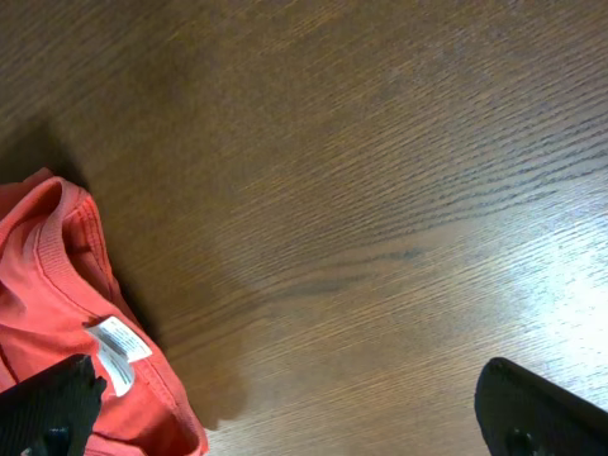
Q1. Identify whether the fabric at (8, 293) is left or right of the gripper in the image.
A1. left

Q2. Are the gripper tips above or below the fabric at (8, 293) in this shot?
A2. below

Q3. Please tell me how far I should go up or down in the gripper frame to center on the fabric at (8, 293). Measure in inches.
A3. 1.9 in down

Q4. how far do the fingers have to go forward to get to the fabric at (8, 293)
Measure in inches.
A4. approx. 4.2 in

